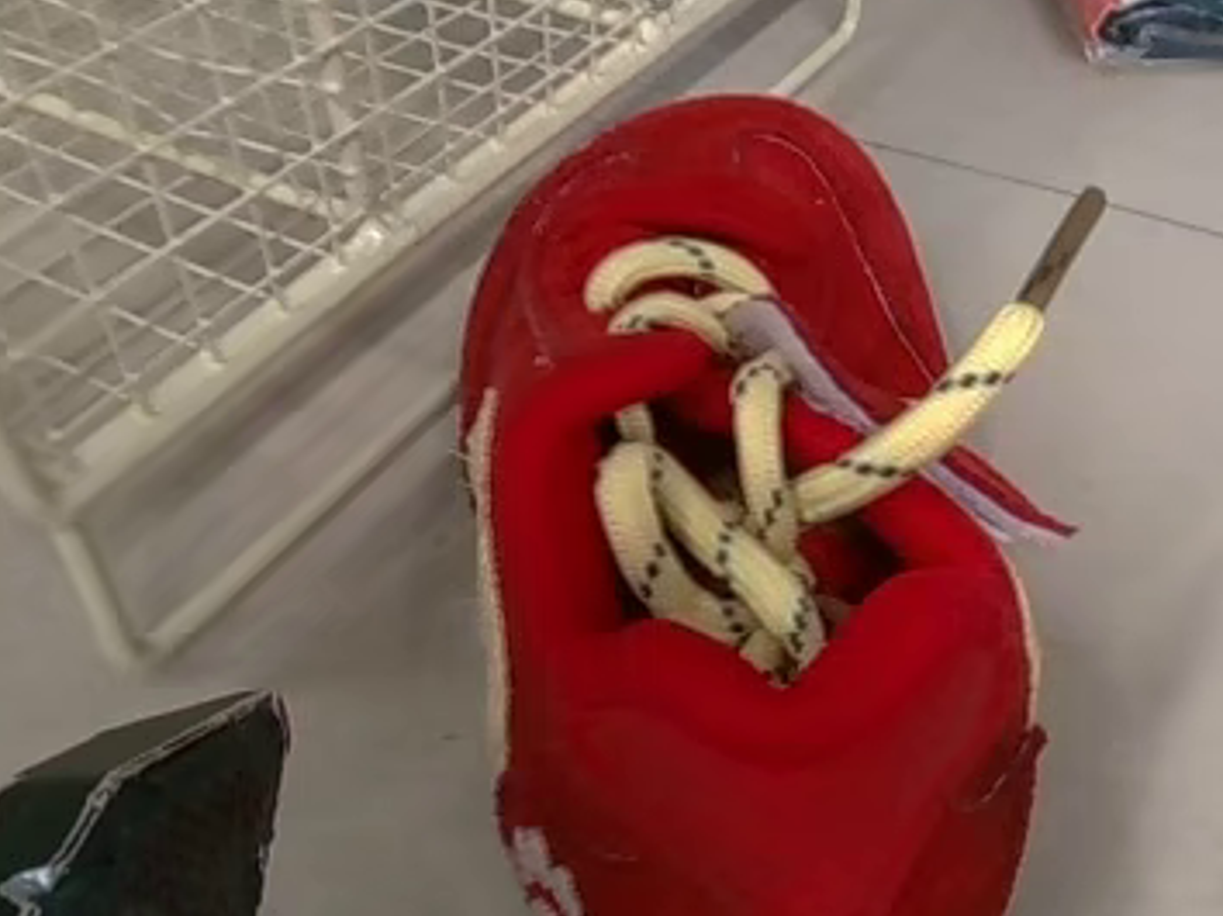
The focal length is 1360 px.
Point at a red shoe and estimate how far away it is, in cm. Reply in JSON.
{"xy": [765, 696], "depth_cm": 11.4}
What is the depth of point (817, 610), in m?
0.128
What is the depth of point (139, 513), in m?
0.203
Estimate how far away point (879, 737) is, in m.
0.112
